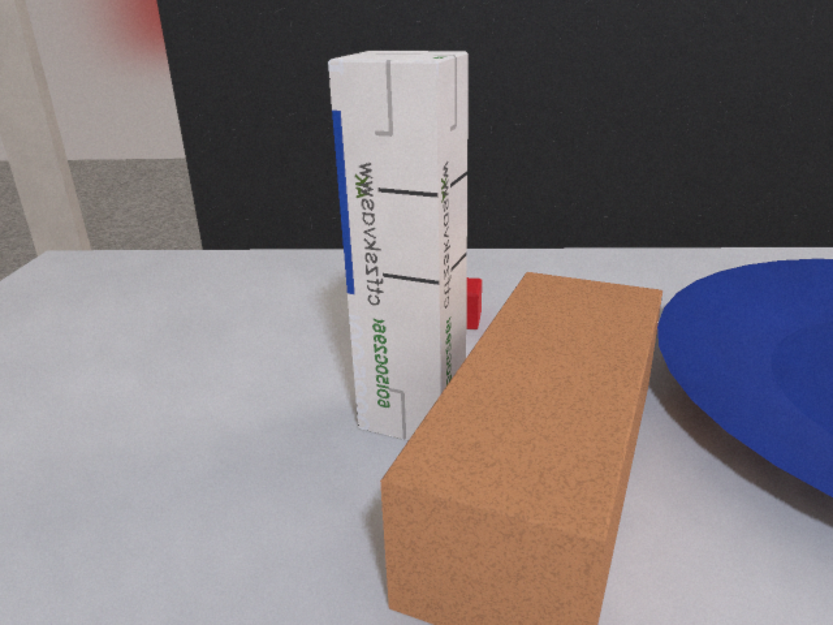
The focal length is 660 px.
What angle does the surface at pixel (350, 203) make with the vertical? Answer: 0°
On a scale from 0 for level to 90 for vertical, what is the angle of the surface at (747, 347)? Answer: 17°
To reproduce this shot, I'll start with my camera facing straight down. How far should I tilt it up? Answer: 63°
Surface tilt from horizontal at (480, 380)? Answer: 0°
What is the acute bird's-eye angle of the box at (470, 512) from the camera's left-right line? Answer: 67°
